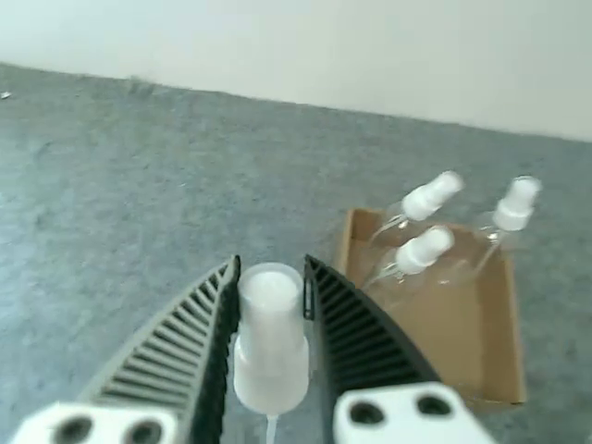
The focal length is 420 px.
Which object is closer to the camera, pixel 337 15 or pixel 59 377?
pixel 59 377

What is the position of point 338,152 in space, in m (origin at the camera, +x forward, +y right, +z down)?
(0.538, 0.056, -0.094)

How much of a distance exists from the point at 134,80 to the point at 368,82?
32.0 centimetres

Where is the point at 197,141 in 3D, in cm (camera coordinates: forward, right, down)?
(52.8, -12.3, -10.4)

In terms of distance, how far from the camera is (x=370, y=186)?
0.514 m

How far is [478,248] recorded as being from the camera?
45.9 cm

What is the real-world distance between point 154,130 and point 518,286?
18.41 inches

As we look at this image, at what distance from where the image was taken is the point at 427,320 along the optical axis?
0.442 m

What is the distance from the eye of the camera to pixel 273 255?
1.487 ft

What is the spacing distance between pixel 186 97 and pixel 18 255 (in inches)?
11.06

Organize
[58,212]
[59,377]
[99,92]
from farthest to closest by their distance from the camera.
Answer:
[99,92], [58,212], [59,377]

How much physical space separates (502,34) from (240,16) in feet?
0.987

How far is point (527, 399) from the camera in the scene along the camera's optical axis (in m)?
0.399

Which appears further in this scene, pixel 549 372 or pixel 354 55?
pixel 354 55

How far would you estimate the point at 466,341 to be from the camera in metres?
0.435

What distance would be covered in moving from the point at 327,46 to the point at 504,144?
0.272 meters

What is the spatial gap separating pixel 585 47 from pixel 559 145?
14.3 cm

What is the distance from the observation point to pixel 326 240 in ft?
1.540

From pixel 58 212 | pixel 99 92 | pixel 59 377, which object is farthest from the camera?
pixel 99 92

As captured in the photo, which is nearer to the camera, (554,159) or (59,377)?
(59,377)

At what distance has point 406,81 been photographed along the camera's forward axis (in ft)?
1.783

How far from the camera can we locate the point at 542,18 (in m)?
0.451

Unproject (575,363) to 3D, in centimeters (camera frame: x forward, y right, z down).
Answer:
(42.0, 28.2, 13.9)
